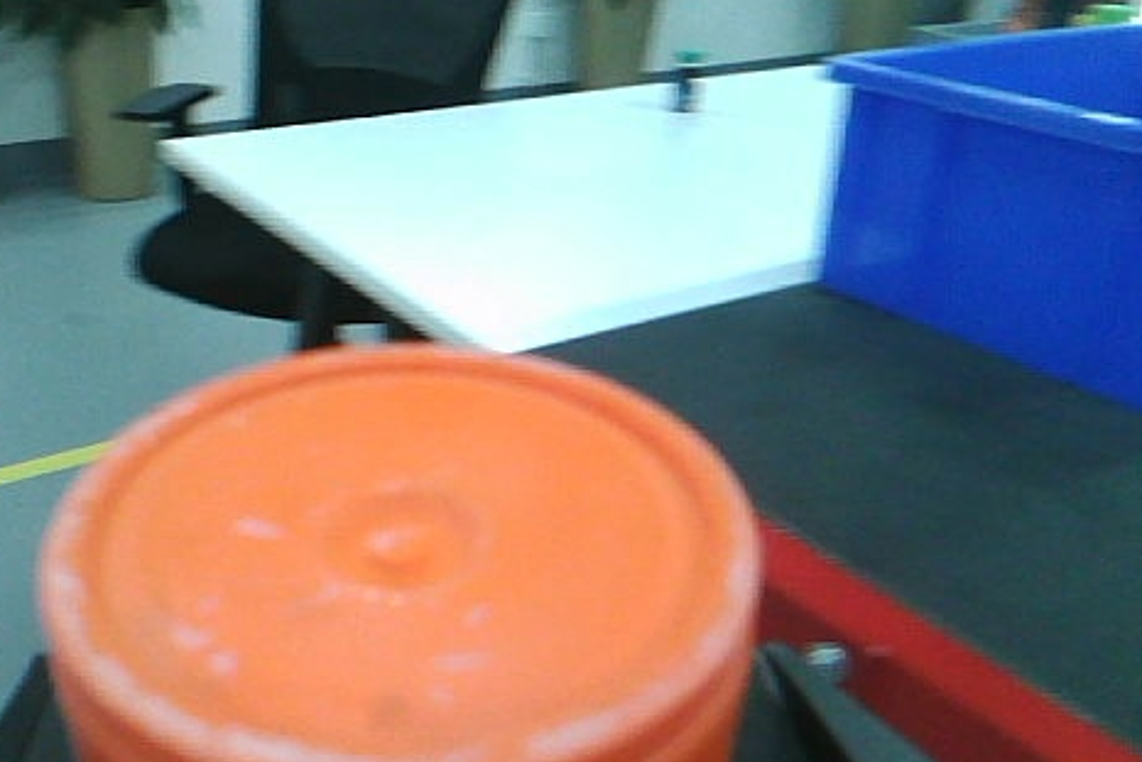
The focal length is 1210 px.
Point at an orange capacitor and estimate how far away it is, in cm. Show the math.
Location: (400, 662)
Opposite edges: (57, 686), (746, 686)
Apparent size = 746 - 57 = 689 px
Real size ~ 4.2 cm
Distance = focal length * real size / apparent size = 1210 * 4.2 / 689 = 7.4 cm
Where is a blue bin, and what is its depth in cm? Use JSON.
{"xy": [1020, 197], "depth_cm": 75.7}
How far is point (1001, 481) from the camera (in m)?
0.673
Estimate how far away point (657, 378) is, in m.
0.804
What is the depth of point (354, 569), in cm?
7.6
